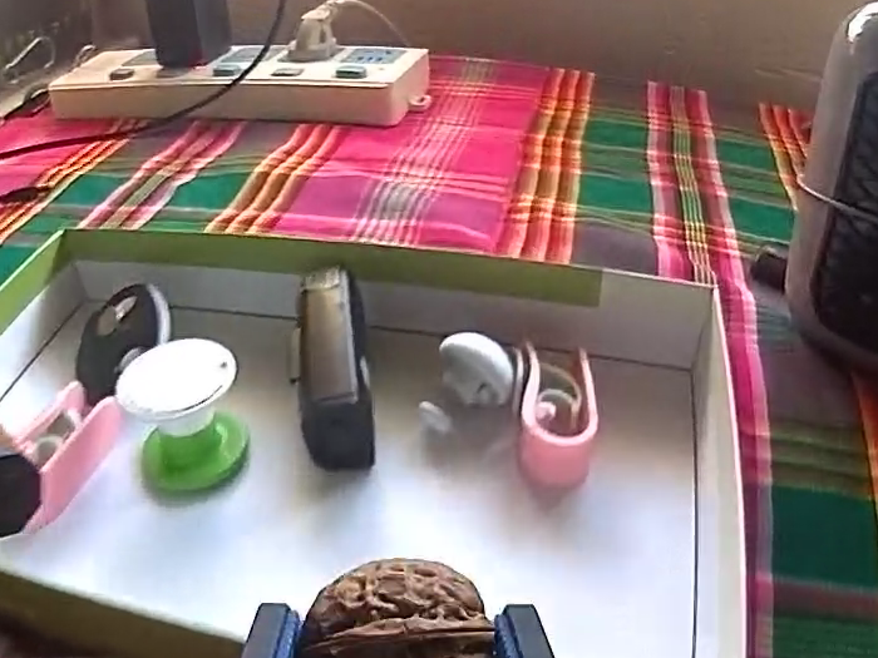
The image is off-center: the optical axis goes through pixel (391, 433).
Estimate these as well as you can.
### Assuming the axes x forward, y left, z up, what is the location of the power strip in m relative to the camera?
(0.396, 0.010, 0.195)

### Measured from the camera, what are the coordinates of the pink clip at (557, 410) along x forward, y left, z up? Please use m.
(0.220, -0.049, 0.007)

